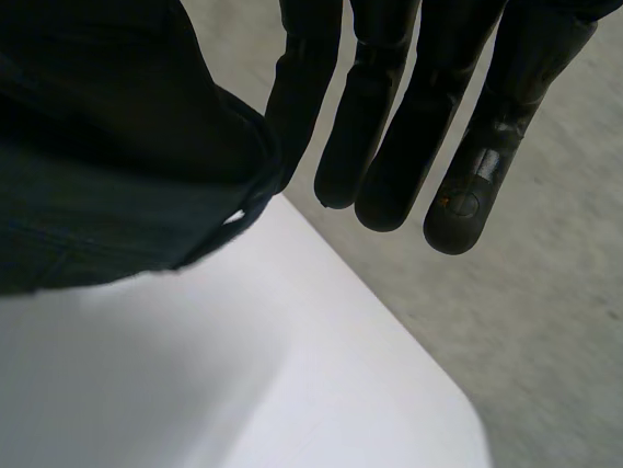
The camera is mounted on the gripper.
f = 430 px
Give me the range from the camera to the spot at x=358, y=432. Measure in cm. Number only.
35.2
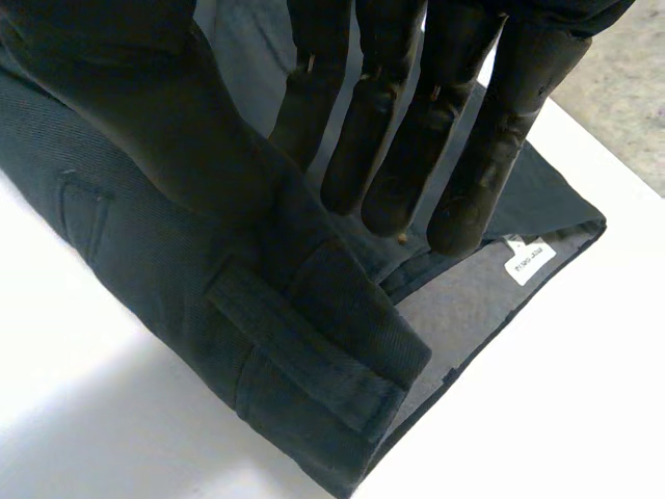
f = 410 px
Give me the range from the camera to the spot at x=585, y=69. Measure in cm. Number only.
61.0
